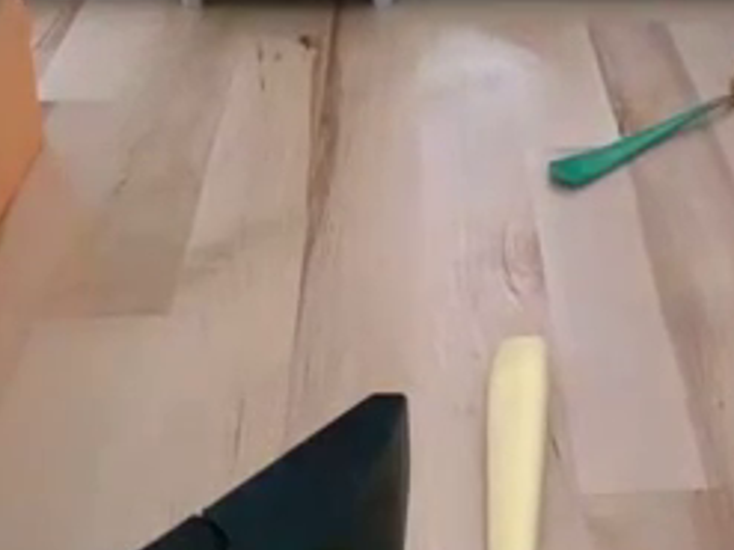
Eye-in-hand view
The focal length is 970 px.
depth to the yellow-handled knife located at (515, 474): 29 cm.
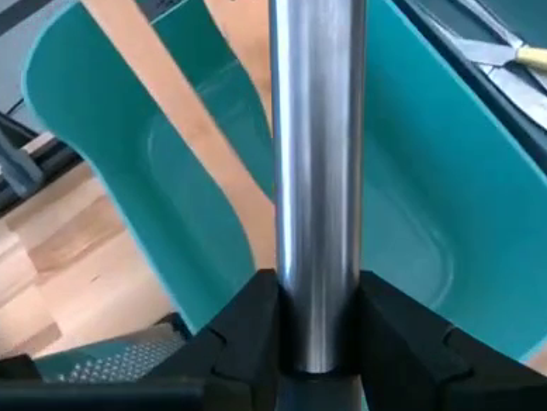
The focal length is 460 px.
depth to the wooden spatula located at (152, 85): 25 cm.
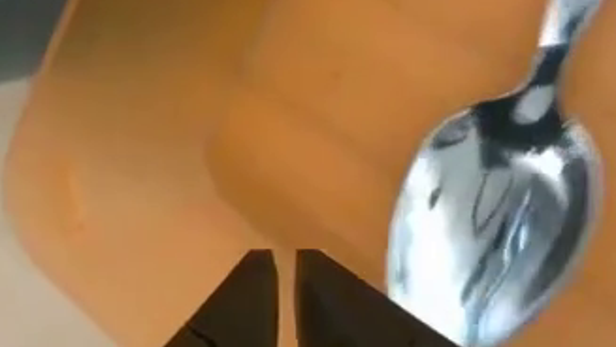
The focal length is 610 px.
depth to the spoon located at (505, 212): 15 cm.
